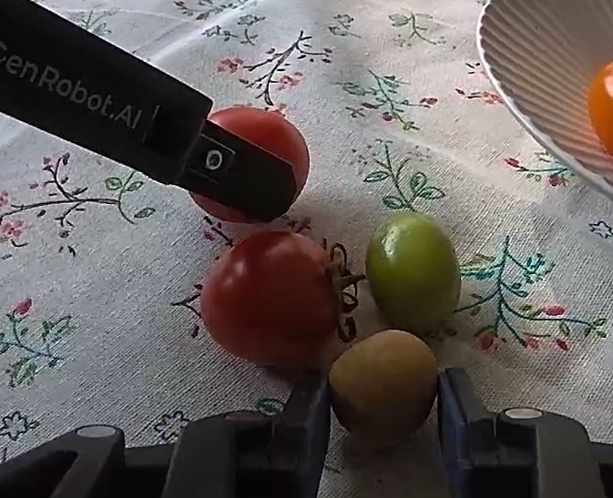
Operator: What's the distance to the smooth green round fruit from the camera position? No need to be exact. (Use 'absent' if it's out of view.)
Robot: Roughly 18 centimeters
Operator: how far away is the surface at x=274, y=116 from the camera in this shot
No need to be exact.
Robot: Roughly 20 centimeters
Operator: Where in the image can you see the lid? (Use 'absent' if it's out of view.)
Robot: absent
